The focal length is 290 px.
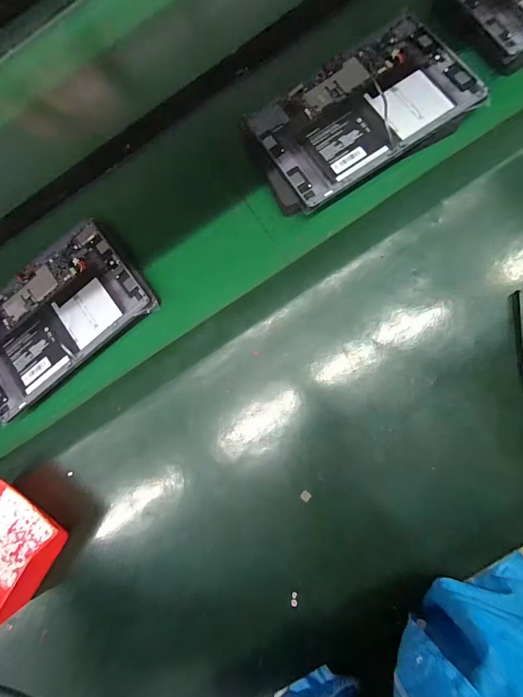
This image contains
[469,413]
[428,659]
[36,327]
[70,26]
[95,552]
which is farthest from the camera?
[70,26]

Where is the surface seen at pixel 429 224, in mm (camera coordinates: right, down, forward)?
(202, -149, 356)

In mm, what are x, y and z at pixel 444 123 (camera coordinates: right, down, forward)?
(220, -271, 354)

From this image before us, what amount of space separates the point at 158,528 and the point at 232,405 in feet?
0.565

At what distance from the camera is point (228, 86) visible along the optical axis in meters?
0.453

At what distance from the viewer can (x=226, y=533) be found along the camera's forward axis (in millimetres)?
360

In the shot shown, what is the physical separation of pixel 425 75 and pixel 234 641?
0.715 meters

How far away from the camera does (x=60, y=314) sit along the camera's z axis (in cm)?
39.9

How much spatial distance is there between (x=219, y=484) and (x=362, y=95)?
0.527 m

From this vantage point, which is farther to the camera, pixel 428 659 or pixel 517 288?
pixel 517 288

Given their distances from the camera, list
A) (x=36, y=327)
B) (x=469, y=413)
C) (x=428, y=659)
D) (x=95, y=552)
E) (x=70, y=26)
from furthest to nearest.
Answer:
(x=70, y=26) > (x=36, y=327) > (x=95, y=552) > (x=469, y=413) > (x=428, y=659)

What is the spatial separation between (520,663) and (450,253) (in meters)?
0.354

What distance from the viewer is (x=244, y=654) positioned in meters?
0.329

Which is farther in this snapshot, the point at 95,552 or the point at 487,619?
the point at 95,552

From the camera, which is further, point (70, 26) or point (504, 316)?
point (70, 26)

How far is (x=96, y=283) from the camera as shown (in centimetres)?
40.1

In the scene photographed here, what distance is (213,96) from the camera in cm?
45.3

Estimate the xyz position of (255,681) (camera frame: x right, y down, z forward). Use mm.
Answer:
(-6, 362, 321)

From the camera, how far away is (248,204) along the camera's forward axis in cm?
40.5

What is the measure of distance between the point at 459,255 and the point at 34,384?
56.0 cm

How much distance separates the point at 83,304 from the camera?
1.306ft

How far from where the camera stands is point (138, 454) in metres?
0.368

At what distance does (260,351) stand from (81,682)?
42.4 centimetres
